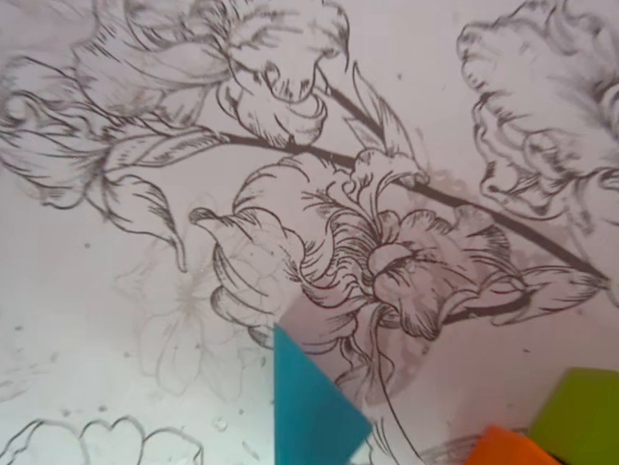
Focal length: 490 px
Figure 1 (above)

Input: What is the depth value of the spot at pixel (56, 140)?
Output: 7.1 in
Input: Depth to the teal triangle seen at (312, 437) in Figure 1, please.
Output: 5.2 in
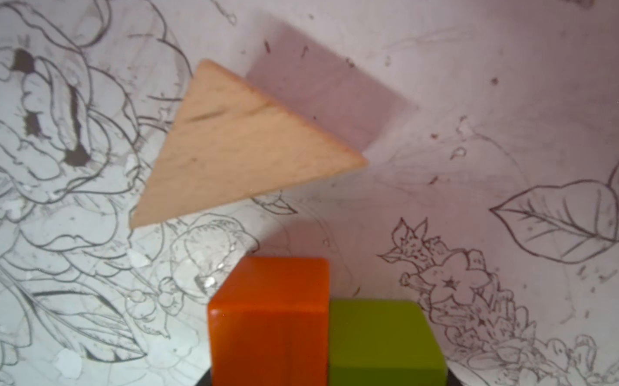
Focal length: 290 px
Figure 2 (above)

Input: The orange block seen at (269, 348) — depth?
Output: 2.8 in
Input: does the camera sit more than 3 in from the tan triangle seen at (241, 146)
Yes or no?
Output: no
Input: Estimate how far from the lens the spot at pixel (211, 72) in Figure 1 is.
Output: 7.3 in
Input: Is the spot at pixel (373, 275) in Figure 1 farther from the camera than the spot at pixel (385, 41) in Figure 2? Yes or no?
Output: yes
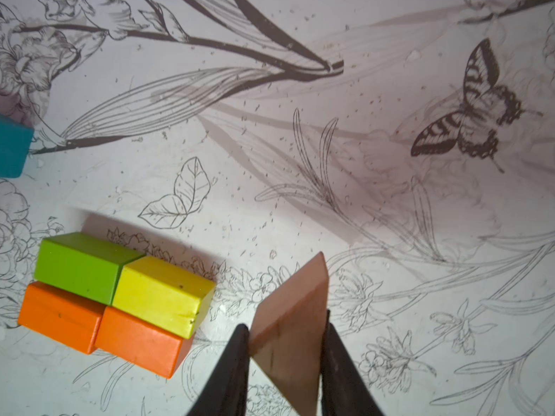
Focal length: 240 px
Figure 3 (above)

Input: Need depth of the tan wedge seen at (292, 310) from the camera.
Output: 3.3 in
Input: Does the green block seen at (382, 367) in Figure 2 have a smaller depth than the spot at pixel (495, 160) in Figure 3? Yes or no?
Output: yes
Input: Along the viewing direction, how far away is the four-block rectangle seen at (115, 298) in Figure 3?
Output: 6.8 in
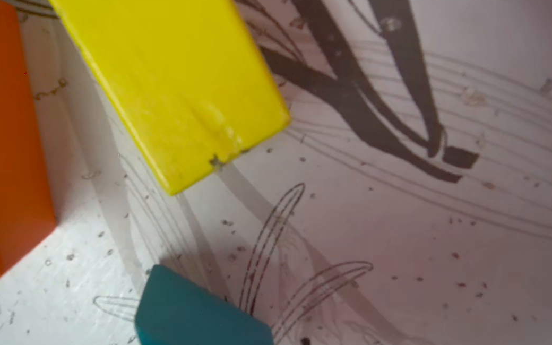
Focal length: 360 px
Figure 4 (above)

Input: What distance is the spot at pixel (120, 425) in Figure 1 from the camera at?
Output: 6.3 in
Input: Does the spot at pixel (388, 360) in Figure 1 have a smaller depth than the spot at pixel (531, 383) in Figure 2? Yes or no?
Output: no
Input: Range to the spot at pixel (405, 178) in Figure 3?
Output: 6.9 in
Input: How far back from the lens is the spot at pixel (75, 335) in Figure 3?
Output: 6.9 in
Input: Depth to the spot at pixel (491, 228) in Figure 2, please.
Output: 3.6 in
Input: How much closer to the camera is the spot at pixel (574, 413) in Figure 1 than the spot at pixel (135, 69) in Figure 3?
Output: 1.8 in
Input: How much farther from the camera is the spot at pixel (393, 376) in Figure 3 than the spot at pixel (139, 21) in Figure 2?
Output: 3.7 in
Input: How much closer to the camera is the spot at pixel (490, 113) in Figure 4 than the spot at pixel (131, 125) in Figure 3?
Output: 3.4 in
